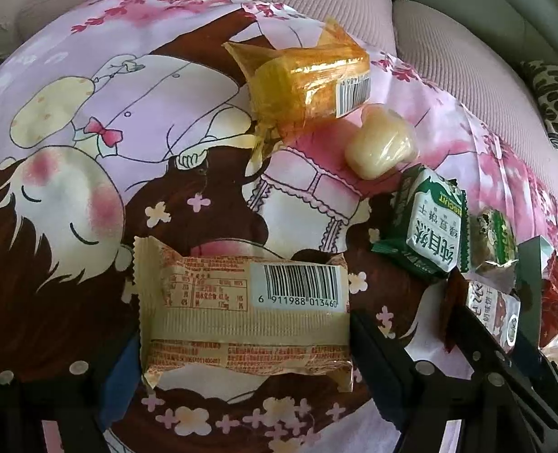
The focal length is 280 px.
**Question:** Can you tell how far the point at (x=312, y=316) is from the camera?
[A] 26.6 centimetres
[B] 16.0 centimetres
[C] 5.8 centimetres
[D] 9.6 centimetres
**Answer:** D

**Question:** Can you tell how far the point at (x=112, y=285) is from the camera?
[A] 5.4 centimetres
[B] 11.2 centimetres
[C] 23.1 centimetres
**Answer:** B

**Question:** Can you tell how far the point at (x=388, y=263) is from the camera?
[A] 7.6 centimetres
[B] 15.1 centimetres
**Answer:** B

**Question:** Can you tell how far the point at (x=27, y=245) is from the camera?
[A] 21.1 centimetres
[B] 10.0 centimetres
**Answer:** B

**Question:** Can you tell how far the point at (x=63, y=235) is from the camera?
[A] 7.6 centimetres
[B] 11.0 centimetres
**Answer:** B

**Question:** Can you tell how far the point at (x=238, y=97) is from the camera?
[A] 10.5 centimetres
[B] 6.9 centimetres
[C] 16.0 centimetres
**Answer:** C

